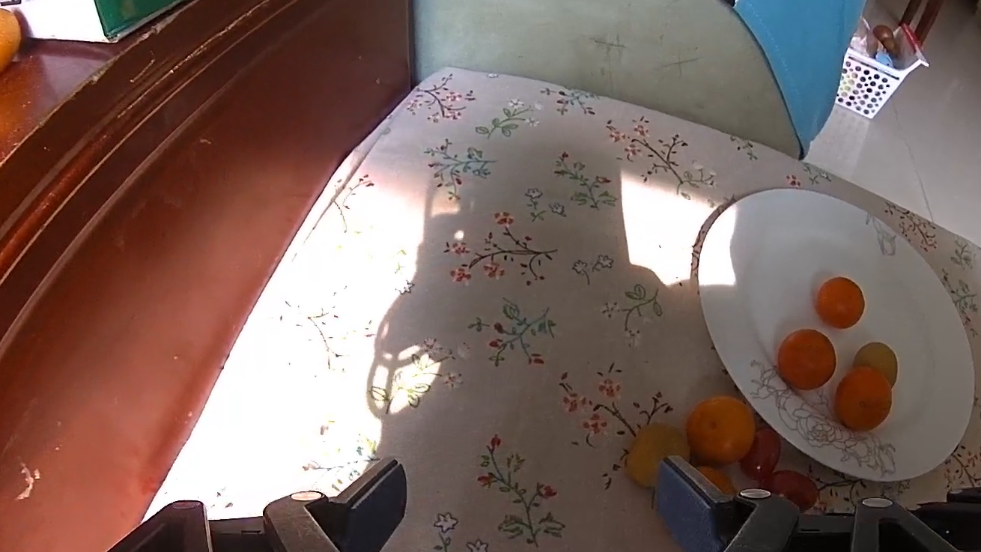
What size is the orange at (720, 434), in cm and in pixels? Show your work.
Physical size ≈ 3.2 cm
Opposite edges: (720, 395), (720, 464)
Size in pixels = 464 - 395 = 69 px
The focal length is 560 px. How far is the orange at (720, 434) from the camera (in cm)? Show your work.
Distance from the camera = focal length × physical size / size in pixels = 560 × 3.2 / 69 = 26.0 cm
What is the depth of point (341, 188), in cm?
32.8
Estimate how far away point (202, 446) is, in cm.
23.1
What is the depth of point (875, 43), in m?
1.00
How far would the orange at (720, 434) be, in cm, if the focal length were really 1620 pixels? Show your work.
Distance from the camera = focal length × physical size / size in pixels = 1620 × 3.2 / 69 = 75.1 cm
